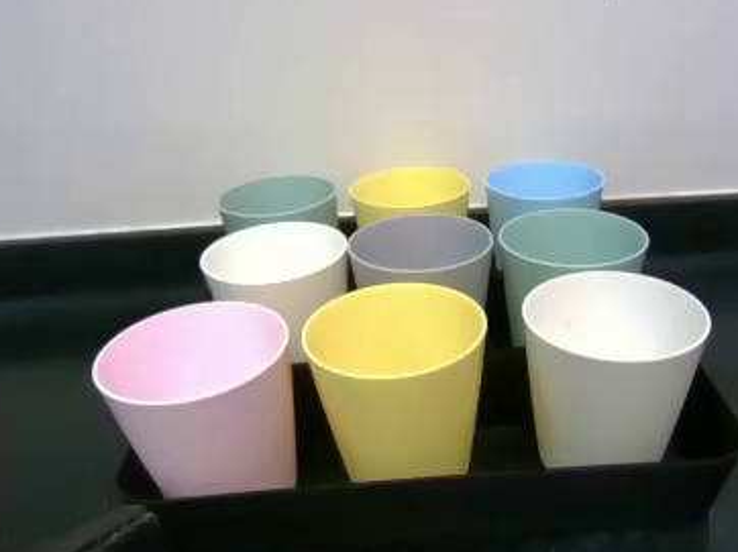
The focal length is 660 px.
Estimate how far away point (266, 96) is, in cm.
43.8
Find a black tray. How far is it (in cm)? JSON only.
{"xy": [714, 463], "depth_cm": 25.6}
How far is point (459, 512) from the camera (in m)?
0.27
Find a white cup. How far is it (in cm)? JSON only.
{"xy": [614, 365], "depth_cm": 24.1}
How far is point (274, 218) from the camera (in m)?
0.37
